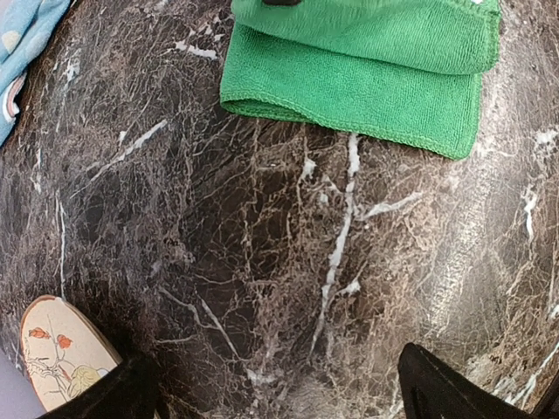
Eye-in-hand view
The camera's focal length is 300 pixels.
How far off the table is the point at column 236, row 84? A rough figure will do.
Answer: about 17 mm
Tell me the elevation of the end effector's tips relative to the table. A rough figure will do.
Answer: about 76 mm
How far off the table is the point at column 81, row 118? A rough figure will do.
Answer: about 0 mm
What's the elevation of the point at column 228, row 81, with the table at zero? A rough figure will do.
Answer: about 17 mm
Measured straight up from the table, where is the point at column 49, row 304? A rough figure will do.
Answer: about 23 mm
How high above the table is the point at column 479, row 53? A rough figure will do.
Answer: about 26 mm
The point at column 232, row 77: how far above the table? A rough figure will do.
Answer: about 17 mm
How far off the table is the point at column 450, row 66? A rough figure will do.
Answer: about 17 mm
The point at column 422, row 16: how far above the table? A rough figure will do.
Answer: about 27 mm
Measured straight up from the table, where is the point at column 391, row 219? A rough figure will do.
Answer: about 0 mm
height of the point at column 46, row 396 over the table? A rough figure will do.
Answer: about 21 mm
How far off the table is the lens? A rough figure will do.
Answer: about 164 mm
